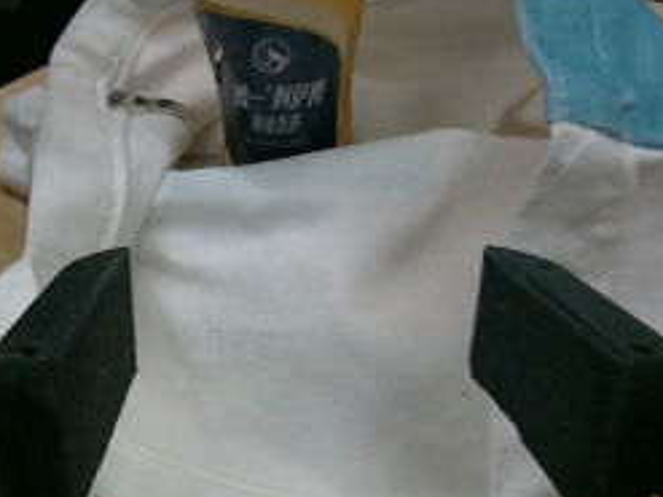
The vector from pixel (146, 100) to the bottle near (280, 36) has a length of 9.9 centimeters.
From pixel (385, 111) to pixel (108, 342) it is 23.7 centimeters.
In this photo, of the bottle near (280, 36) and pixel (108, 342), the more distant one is the bottle near (280, 36).
